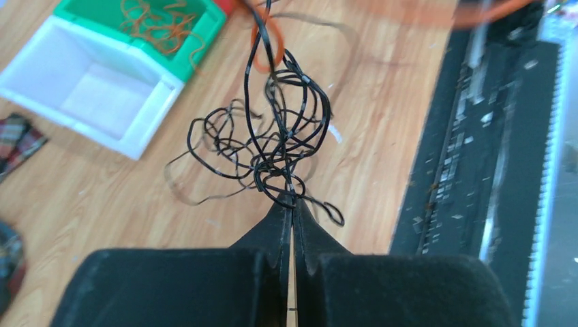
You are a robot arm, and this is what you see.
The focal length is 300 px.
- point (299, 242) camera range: 0.088 metres
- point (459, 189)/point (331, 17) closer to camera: point (459, 189)
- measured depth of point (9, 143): 0.397 metres
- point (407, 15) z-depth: 0.451 metres
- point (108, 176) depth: 0.391 metres
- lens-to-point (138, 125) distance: 0.365 metres
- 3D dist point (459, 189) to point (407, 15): 0.277 metres
